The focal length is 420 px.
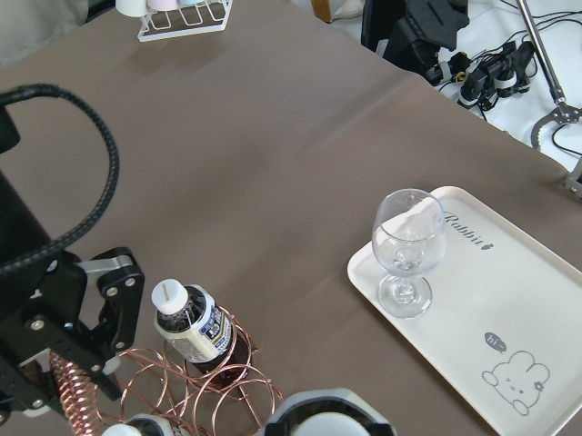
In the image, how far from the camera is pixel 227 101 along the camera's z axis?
0.861 meters

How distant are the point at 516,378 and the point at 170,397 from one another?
422 mm

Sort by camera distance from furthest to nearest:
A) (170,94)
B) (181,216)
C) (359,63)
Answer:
(170,94)
(359,63)
(181,216)

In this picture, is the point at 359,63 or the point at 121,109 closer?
the point at 359,63

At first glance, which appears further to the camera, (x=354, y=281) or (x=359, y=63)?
(x=359, y=63)

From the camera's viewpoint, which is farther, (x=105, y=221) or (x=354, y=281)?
(x=105, y=221)

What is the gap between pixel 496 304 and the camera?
1.746 ft

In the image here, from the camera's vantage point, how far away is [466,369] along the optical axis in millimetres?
499

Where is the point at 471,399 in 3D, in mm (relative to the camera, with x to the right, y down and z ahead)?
(205, 208, 479)

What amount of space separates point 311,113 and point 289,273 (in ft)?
1.092

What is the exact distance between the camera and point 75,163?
2.789 ft

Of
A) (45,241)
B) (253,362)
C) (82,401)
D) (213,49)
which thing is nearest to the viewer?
(45,241)

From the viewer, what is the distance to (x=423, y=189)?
0.651 metres

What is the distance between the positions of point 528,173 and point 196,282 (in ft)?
1.719

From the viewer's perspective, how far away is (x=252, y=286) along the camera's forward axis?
2.024 feet

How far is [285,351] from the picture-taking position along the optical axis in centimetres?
55.6

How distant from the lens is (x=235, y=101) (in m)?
0.855

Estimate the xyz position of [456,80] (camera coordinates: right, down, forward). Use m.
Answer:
(0.351, -0.291, 0.896)

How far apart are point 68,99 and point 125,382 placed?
1.486ft

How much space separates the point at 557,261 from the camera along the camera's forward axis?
541 mm

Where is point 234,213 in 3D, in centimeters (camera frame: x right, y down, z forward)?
(-9.6, -0.5, 69.8)

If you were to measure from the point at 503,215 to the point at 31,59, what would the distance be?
1.207m

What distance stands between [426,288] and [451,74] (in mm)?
548
